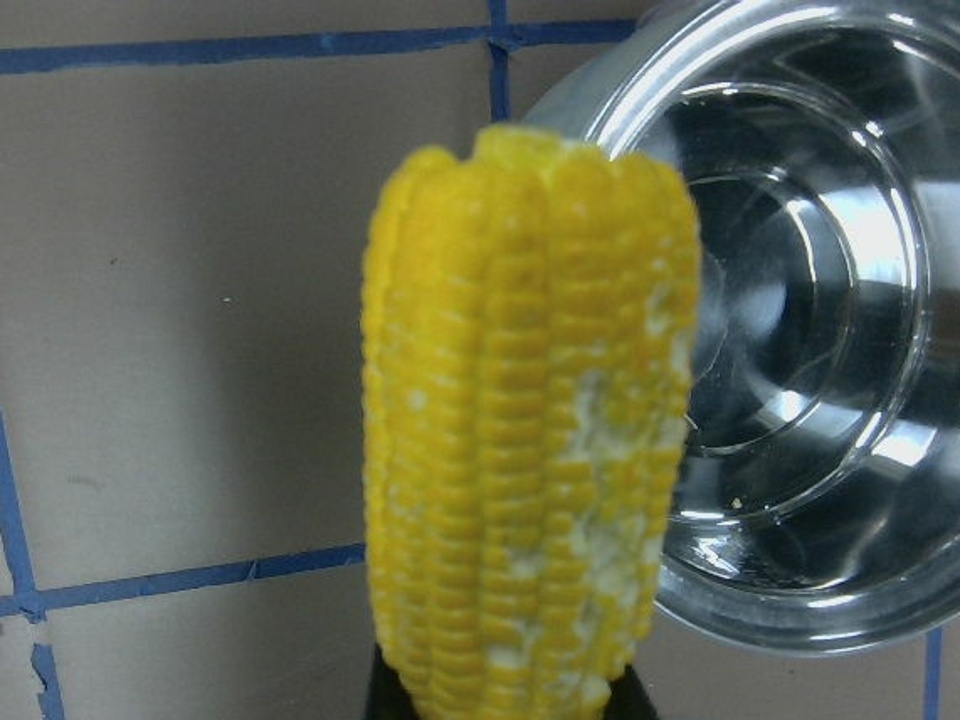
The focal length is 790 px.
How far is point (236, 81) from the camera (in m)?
0.33
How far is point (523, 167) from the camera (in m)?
0.11
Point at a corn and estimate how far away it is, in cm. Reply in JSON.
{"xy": [533, 268], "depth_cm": 10.4}
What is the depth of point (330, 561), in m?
0.39
